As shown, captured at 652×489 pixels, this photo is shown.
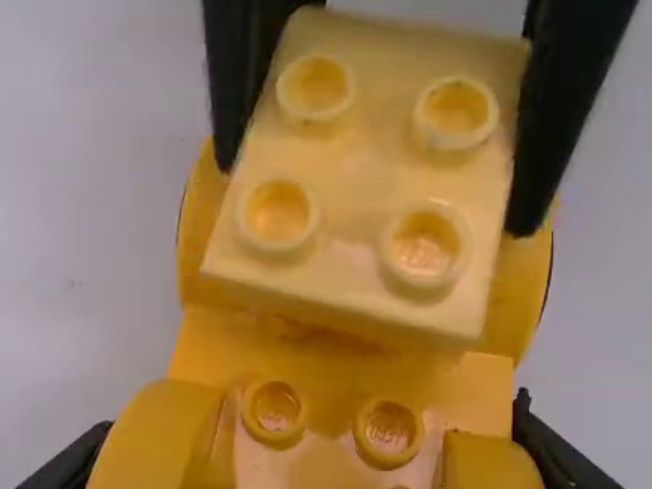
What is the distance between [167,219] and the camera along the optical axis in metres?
0.121

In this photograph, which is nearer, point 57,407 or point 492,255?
point 492,255

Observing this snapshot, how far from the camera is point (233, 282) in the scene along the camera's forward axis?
0.227 feet

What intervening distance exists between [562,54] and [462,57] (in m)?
0.016

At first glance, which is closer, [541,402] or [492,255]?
[492,255]

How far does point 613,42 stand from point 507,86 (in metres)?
0.015

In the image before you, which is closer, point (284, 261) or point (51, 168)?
point (284, 261)

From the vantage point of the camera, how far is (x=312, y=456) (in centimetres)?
8.0

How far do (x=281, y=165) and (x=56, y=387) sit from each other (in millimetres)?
65

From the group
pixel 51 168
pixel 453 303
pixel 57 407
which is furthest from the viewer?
pixel 51 168

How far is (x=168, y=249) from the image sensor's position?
0.118 meters

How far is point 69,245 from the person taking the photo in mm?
118

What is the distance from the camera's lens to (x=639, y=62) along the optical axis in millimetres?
143

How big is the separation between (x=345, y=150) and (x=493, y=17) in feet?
0.325

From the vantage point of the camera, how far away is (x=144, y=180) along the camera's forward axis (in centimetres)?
12.5

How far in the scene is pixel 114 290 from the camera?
11.3 cm

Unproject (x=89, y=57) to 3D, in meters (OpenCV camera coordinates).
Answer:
(-0.058, -0.046, 0.141)

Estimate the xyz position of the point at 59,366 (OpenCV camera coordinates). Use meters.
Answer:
(-0.049, 0.023, 0.106)

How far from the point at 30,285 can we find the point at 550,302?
10.2cm

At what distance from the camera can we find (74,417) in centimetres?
10.2

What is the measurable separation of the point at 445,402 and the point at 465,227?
3.1 centimetres

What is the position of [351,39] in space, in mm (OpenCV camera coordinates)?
(3, -27, 78)

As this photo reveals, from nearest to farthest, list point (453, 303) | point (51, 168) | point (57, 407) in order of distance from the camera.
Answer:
point (453, 303)
point (57, 407)
point (51, 168)
